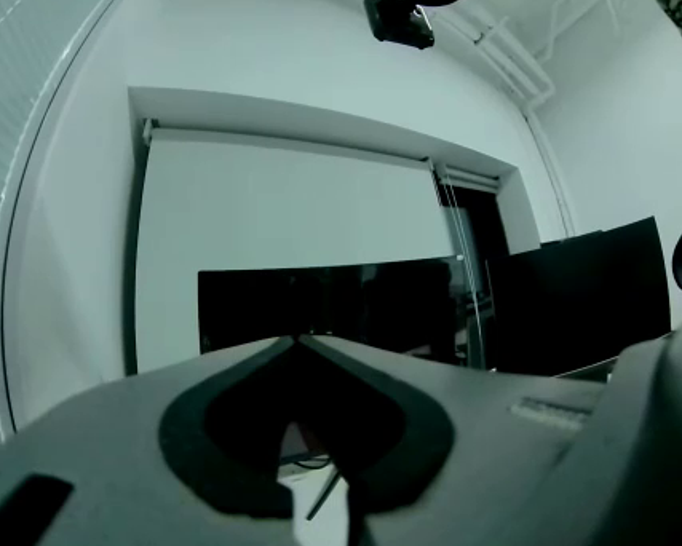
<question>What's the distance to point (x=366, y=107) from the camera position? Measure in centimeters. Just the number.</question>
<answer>79.1</answer>
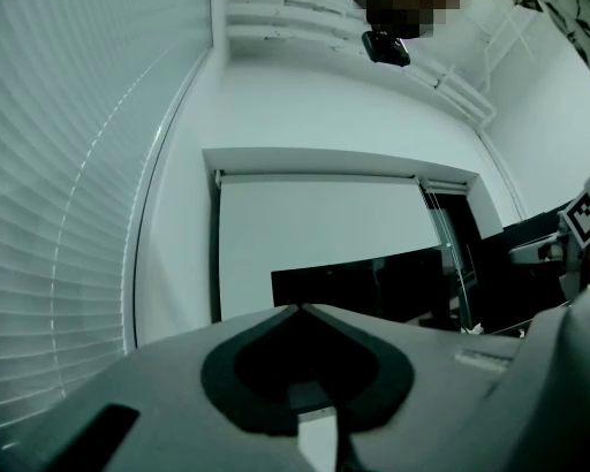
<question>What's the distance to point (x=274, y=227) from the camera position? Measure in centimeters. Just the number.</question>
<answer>75.8</answer>
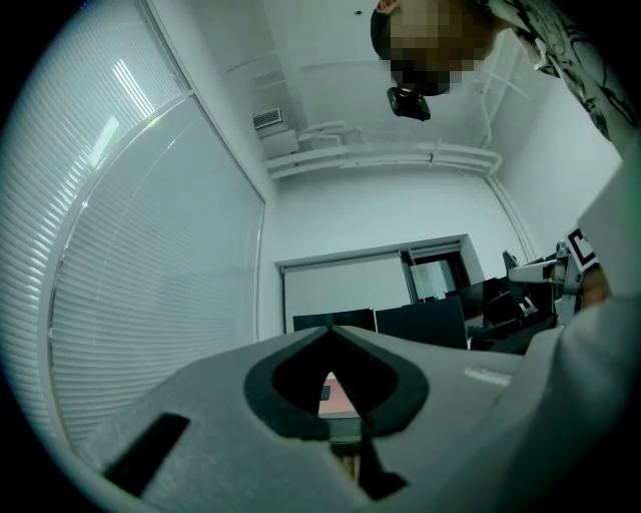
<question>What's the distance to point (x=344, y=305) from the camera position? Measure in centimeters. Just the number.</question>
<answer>138.5</answer>
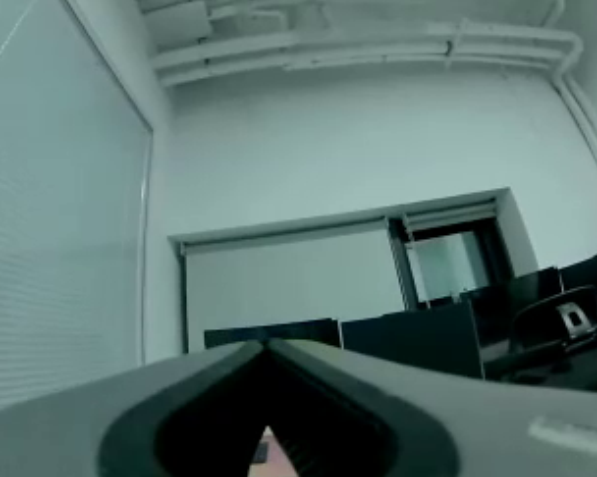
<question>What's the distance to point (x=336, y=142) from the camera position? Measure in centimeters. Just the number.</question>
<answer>180.3</answer>
